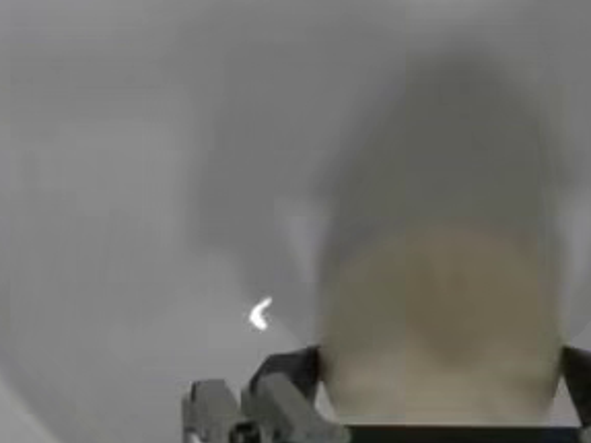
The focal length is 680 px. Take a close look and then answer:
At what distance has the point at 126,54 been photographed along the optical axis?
0.768ft

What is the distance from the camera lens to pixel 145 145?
23.8 cm

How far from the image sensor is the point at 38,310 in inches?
9.32

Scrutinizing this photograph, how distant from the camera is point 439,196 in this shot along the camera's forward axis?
23.0cm

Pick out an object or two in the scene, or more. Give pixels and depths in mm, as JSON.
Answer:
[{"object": "bun", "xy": [437, 326], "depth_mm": 229}]

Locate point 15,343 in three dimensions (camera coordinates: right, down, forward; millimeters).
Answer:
(-87, 38, 235)

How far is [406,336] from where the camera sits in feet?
0.758

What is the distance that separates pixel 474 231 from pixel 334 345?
2.48 inches

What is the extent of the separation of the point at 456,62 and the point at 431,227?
0.190ft

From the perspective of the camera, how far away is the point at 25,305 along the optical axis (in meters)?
0.235

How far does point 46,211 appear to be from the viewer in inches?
9.33

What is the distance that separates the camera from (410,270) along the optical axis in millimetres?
234

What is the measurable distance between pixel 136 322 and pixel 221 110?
7.7 centimetres

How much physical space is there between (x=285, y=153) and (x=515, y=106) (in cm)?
8.0

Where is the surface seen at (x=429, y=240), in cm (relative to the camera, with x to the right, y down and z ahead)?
(4.7, 0.6, 23.7)
